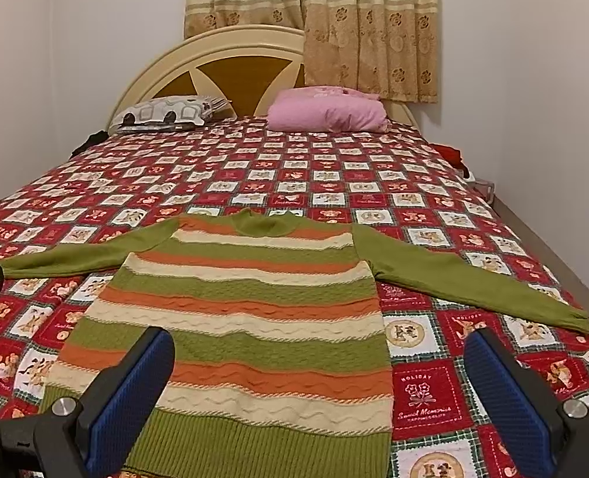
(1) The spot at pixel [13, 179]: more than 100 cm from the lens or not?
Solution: yes
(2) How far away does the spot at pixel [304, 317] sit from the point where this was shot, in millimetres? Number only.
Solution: 454
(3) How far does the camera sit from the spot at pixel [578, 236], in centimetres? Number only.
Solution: 132.6
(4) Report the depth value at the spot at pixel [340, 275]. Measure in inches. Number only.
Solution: 21.2
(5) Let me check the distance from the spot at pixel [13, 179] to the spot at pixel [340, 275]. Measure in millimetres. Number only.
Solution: 2274
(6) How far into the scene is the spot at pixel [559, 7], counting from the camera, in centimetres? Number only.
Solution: 109.9
